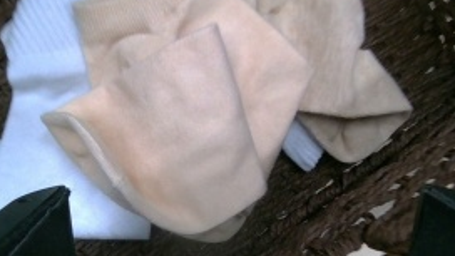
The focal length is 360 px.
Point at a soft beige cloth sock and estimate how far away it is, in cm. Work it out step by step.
Pixel: (153, 133)
Opposite edges: (127, 69), (213, 226)
Size in pixels = sqrt((213 - 127)^2 + (226 - 69)^2) = 179 px
Actual size ≈ 8.1 cm
Distance = focal length * actual size / size in pixels = 360 * 8.1 / 179 = 16.3 cm
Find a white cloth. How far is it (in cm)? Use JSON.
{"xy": [47, 72], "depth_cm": 17.6}
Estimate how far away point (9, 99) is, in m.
0.187
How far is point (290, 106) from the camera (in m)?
0.189
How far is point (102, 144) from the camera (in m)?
0.159
